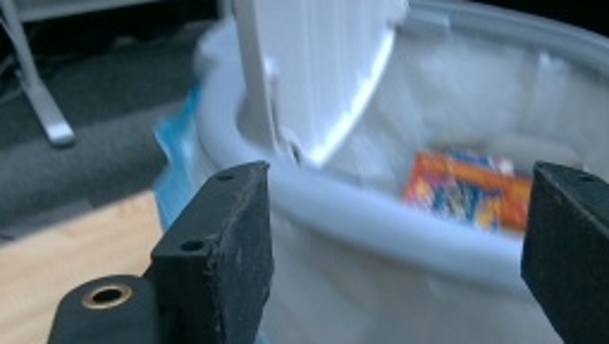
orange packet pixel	<466, 187>
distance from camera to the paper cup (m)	No paper cup visible.
